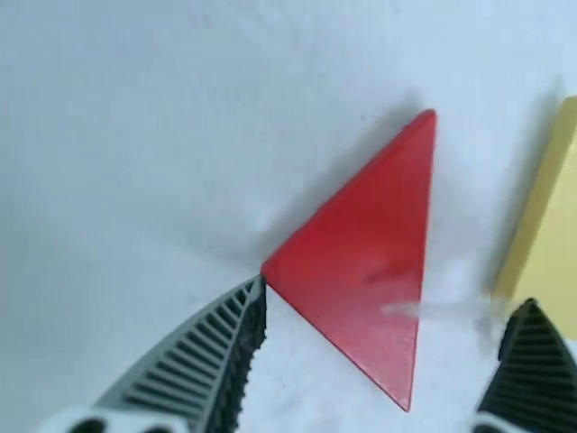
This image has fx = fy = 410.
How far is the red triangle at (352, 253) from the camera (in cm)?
11.9
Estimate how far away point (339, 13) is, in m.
0.101
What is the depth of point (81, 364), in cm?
13.3
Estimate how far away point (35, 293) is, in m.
0.124
